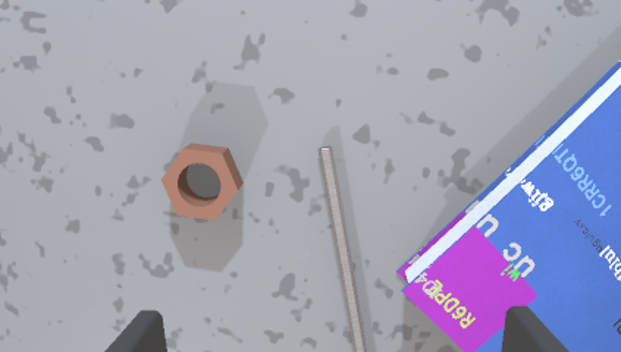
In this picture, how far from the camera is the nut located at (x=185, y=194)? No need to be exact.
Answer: 161 mm.
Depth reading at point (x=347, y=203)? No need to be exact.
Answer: 166 mm.
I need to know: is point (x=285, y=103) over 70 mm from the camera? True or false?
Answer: True.
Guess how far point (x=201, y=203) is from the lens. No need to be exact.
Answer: 162 mm.
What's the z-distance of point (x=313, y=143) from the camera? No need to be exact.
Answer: 163 mm.
